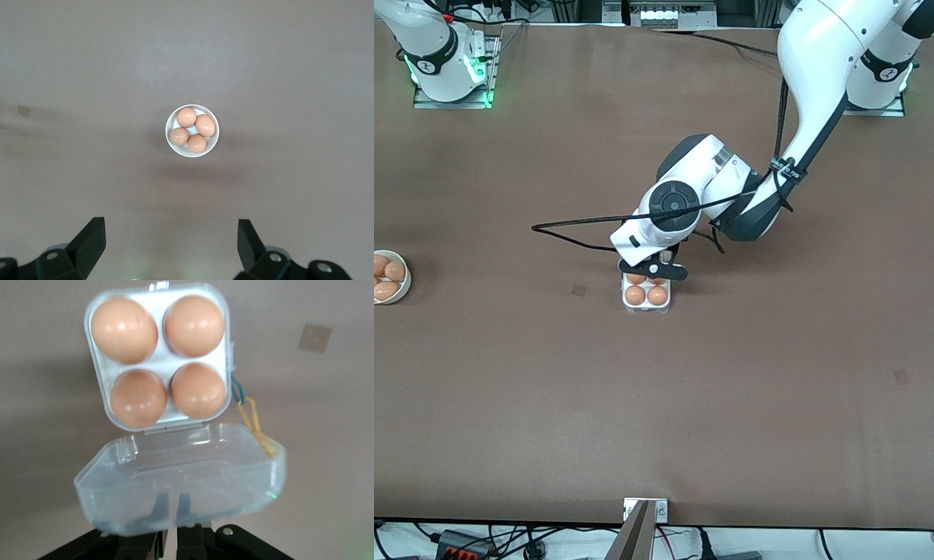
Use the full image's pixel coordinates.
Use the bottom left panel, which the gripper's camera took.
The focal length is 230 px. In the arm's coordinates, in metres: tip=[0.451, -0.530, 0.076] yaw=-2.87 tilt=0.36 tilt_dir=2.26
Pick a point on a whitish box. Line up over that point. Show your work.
Whitish box: at (161, 367)
Spot straight below the gripper: (166, 450)
Gap right in the image ≈ 0.000 m
Gap up in the image ≈ 0.092 m
Image right, in the arm's axes = (cos(yaw), sin(yaw)) = (cos(-2.87), sin(-2.87)) = (-0.963, -0.268)
Image up, in the arm's axes = (-sin(yaw), cos(yaw)) = (0.268, -0.963)
Move = gap right * image right + gap up * image up = 0.000 * (-0.963, -0.268) + 0.092 * (0.268, -0.963) = (0.025, -0.089) m
Goal = tip + move = (0.451, -0.530) + (0.025, -0.089) = (0.476, -0.619) m
Distance to move = sqrt(0.025^2 + (-0.089)^2) = 0.092 m
Lined up to begin with (within 0.02 m)? 0.092 >= 0.02, so no
